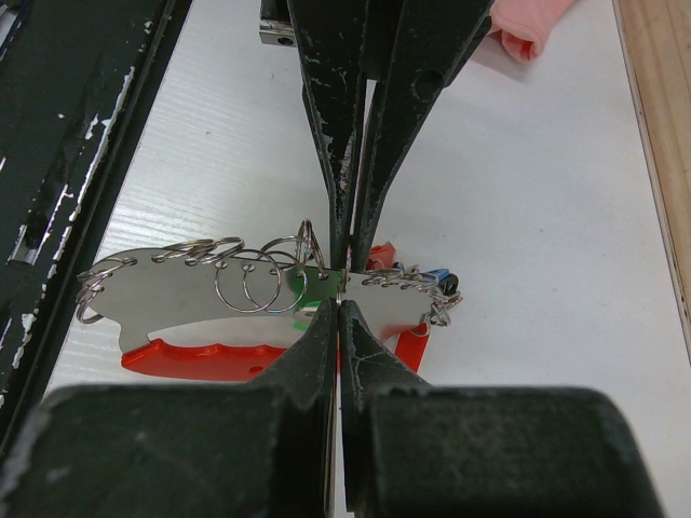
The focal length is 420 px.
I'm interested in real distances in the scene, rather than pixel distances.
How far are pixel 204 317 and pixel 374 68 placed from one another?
10.1 cm

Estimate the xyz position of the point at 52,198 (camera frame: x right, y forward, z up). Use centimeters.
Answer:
(-14.6, 20.8, 3.1)

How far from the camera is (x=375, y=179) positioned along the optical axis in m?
0.137

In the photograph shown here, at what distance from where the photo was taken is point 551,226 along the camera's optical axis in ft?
0.998

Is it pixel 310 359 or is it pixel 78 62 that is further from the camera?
pixel 78 62

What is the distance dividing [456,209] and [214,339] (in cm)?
17.3

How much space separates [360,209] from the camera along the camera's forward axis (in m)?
0.146

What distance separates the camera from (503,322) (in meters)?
0.273

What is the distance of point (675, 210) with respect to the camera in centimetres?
32.9

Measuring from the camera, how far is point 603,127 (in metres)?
0.346

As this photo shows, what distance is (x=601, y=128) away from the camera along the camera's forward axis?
346 millimetres

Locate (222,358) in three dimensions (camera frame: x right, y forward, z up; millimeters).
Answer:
(-54, 186, -44)

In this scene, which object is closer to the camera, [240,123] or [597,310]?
[240,123]

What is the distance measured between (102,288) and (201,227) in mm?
98

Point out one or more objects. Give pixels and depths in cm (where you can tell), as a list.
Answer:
- pink cloth [529,27]: 30.5 cm
- metal plate [162,291]: 14.3 cm
- red handle [206,359]: 18.4 cm
- green-tagged key [307,315]

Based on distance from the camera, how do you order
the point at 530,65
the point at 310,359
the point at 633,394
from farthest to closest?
the point at 530,65 > the point at 633,394 > the point at 310,359

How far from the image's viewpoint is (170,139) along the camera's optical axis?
0.773 feet

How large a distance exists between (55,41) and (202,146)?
93 mm
